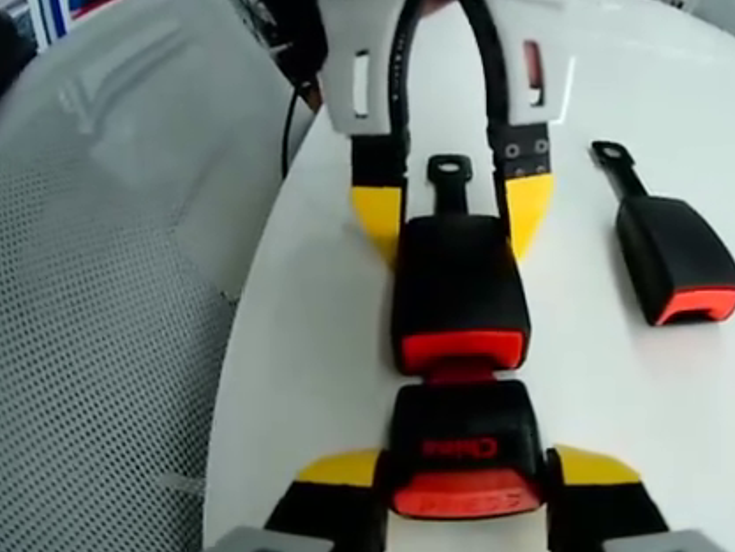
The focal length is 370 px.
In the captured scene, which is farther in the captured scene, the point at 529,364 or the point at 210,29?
the point at 210,29

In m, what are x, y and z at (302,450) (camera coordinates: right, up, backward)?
(-0.030, -0.070, -0.141)

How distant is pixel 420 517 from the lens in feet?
0.337

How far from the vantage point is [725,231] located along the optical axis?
154mm

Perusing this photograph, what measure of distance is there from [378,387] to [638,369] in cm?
11.4

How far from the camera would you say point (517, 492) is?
9.1cm

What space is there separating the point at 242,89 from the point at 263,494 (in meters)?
0.279

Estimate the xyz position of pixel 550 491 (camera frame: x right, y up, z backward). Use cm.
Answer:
(4.9, -6.2, -8.4)

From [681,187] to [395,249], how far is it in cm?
20.7

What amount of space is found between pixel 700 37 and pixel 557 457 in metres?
1.057

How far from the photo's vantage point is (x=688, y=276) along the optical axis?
4.52 inches

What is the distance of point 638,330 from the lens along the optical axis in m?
0.136

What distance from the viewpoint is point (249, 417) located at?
0.156 meters

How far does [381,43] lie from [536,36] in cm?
5.9

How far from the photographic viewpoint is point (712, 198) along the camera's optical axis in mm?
174

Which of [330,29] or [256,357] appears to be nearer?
[330,29]

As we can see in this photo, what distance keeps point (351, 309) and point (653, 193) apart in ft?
0.670

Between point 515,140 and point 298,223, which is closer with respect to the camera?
point 515,140

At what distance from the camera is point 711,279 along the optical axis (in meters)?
0.110

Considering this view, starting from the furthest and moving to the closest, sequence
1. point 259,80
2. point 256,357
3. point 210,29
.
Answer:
1. point 259,80
2. point 210,29
3. point 256,357

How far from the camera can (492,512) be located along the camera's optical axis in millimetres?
93

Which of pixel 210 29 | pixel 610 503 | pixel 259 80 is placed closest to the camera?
pixel 610 503

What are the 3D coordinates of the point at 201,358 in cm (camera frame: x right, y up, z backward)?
(-9.8, -4.6, -19.9)
